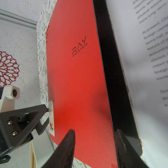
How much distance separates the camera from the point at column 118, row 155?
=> ~78 millimeters
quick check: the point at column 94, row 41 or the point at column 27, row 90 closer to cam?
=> The point at column 94, row 41
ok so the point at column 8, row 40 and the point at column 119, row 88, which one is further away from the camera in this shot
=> The point at column 8, row 40
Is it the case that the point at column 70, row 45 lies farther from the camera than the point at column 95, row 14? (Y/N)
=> Y
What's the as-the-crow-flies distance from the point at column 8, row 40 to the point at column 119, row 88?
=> ~623 millimeters
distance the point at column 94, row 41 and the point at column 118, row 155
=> ~115 millimeters
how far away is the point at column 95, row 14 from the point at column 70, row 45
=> ~66 millimeters
